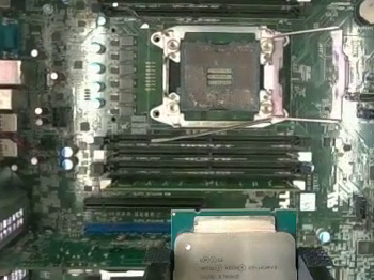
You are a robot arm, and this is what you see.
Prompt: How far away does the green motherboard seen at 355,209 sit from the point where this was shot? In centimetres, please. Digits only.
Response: 32.7

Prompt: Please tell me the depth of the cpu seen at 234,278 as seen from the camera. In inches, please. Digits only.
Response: 5.8

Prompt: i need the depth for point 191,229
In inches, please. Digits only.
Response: 5.9

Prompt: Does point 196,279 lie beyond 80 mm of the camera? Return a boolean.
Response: true

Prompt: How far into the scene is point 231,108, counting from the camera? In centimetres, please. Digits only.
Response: 31.7

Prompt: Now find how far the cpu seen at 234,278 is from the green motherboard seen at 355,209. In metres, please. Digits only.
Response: 0.213

